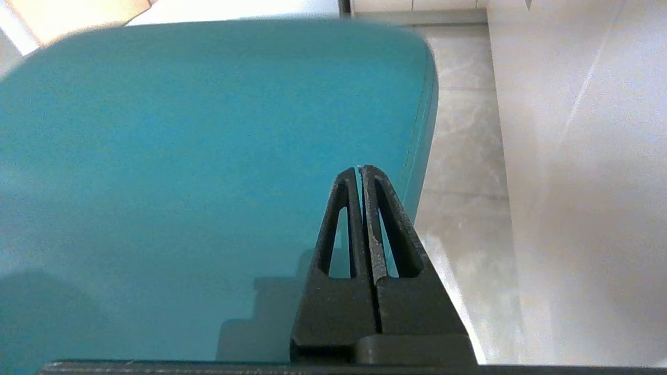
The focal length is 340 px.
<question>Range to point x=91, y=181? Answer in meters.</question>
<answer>0.233 metres</answer>
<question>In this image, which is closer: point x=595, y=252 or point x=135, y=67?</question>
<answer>Point x=135, y=67</answer>
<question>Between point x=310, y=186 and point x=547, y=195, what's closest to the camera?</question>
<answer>Point x=310, y=186</answer>
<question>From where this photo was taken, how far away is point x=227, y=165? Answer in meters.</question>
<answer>0.220 metres</answer>
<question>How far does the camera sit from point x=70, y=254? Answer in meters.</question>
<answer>0.204 metres</answer>
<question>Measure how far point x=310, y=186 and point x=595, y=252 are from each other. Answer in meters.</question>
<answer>0.372 metres</answer>
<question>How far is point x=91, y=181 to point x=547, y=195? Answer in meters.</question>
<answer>0.619 metres</answer>
